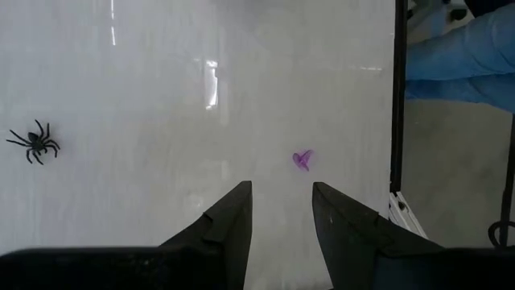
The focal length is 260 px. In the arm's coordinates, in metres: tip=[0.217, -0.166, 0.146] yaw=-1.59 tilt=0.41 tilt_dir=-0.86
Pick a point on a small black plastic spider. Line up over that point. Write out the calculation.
Small black plastic spider: at (40, 143)
Where the gripper would land: (222, 155)
Gap right in the picture ~ -0.147 m
Gap up in the picture ~ 0.015 m
Picture right, in the arm's axes = (cos(yaw), sin(yaw)) = (cos(-1.59), sin(-1.59)) = (-0.019, -1.000)
Picture up, in the arm's axes = (-sin(yaw), cos(yaw)) = (1.000, -0.019)
Move = gap right * picture right + gap up * picture up = -0.147 * (-0.019, -1.000) + 0.015 * (1.000, -0.019) = (0.018, 0.147) m
New position = tip + move = (0.217, -0.166) + (0.018, 0.147) = (0.235, -0.019) m
Length of the move = sqrt(0.018**2 + 0.147**2) = 0.148 m
Already lined up (within 0.02 m)? 0.148 >= 0.02, so no
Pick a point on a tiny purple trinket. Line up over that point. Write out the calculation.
Tiny purple trinket: at (301, 158)
Where the gripper would land: (222, 155)
Gap right in the picture ~ 0.082 m
Gap up in the picture ~ -0.005 m
Picture right, in the arm's axes = (cos(yaw), sin(yaw)) = (cos(-1.59), sin(-1.59)) = (-0.019, -1.000)
Picture up, in the arm's axes = (-sin(yaw), cos(yaw)) = (1.000, -0.019)
Move = gap right * picture right + gap up * picture up = 0.082 * (-0.019, -1.000) + (-0.005) * (1.000, -0.019) = (-0.007, -0.082) m
New position = tip + move = (0.217, -0.166) + (-0.007, -0.082) = (0.210, -0.248) m
Length of the move = sqrt((-0.007)**2 + (-0.082)**2) = 0.082 m
Already lined up (within 0.02 m)? 0.082 >= 0.02, so no
